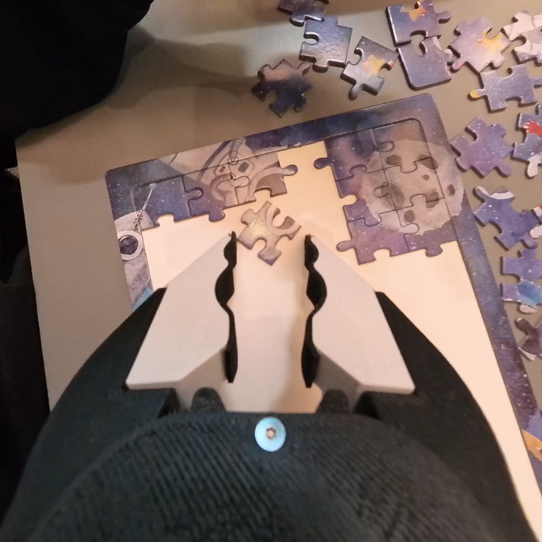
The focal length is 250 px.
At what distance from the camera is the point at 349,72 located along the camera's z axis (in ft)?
0.521

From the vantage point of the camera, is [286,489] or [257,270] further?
[257,270]

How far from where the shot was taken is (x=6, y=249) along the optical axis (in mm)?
158

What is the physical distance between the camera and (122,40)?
0.468ft

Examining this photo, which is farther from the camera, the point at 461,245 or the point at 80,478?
the point at 461,245

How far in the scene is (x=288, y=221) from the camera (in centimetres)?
15.7

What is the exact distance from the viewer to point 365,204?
15.6 cm

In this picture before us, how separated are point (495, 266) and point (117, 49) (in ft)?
0.861

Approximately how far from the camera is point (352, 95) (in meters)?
0.158

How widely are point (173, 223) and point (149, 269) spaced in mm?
32

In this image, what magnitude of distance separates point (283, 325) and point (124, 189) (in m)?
0.130

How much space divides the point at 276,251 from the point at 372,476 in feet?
0.395

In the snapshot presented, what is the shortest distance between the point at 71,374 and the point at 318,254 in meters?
0.159

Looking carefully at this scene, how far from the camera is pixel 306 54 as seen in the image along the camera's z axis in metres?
0.159

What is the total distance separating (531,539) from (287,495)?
0.040 meters

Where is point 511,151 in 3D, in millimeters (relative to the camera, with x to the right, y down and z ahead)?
(154, -77, 157)

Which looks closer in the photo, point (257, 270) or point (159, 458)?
point (159, 458)

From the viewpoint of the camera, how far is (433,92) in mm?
159

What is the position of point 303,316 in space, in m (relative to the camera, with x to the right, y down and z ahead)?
(0.020, 0.026, 0.154)

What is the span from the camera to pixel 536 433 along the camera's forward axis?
0.149m

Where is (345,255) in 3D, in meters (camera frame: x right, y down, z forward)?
(0.046, -0.011, 0.155)
